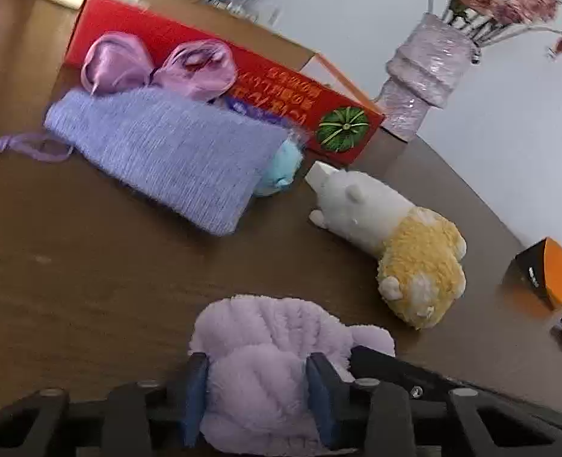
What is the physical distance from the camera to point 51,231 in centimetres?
19.4

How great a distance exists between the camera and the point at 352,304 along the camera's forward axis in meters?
0.28

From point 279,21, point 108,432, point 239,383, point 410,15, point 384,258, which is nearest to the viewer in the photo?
point 108,432

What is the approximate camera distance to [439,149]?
1.00 metres

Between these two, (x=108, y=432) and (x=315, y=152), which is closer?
(x=108, y=432)

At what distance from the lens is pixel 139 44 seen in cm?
32.0

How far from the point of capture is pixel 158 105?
0.27 metres

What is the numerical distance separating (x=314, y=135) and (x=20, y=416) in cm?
41.7

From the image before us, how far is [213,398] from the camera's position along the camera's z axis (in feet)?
0.43

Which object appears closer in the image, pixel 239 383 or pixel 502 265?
pixel 239 383

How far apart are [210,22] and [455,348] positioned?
19.60 inches

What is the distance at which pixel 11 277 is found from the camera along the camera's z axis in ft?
0.53

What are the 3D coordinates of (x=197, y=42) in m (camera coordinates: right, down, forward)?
(-0.065, -0.149, 0.333)

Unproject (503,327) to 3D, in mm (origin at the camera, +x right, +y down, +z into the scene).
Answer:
(219, 94, 395)

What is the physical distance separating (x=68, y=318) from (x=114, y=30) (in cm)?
27.1

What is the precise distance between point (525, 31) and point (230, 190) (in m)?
0.90

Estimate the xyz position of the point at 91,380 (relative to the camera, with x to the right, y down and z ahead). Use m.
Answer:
(-0.069, 0.055, 0.147)

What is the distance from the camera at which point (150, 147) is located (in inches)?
9.78

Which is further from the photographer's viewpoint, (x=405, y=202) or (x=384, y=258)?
(x=405, y=202)

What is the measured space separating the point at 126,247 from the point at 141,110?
95 millimetres

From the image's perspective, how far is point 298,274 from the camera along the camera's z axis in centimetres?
27.4

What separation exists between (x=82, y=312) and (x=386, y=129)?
74.7 cm

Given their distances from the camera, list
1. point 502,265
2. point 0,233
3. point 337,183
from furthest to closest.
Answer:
1. point 502,265
2. point 337,183
3. point 0,233
